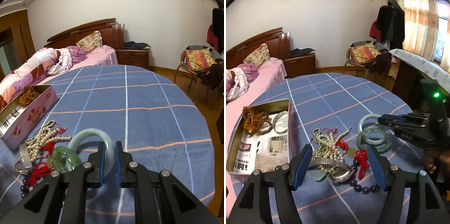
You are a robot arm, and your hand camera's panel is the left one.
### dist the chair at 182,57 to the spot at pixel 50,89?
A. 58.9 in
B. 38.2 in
A

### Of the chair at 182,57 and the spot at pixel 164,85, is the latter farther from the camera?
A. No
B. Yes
A

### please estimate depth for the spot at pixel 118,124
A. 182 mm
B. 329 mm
A

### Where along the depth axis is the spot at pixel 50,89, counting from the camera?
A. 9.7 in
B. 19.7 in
A

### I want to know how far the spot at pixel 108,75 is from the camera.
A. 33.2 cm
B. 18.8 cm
A

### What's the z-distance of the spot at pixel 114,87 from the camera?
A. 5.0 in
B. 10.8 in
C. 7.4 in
B

